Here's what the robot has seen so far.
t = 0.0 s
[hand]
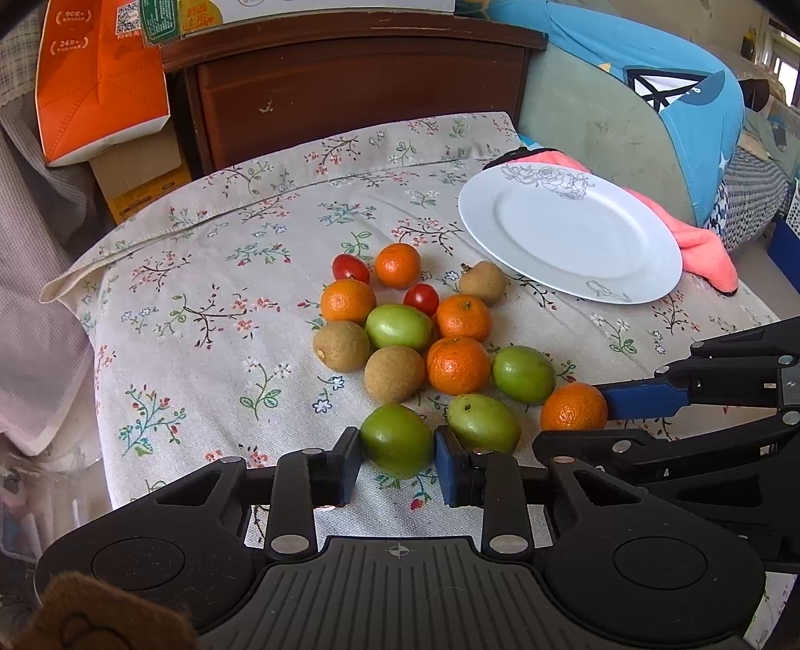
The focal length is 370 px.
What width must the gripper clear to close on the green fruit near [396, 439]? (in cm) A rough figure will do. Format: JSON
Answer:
{"estimate_cm": 3}
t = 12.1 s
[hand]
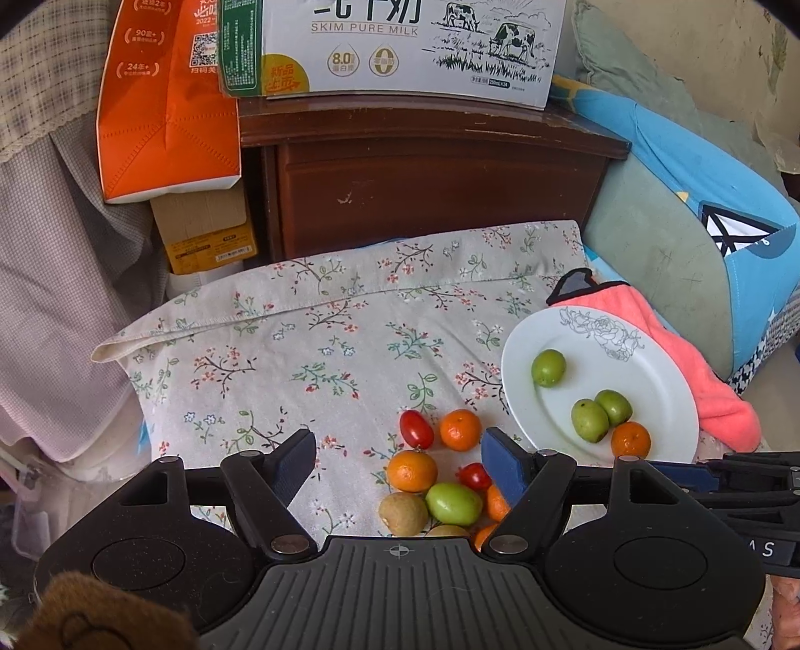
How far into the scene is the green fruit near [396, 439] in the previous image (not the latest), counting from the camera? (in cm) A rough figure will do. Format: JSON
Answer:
{"estimate_cm": 14}
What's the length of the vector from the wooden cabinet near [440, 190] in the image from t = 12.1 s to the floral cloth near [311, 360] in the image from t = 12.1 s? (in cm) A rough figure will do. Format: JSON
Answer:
{"estimate_cm": 22}
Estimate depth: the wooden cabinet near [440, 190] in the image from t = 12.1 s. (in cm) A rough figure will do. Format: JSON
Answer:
{"estimate_cm": 37}
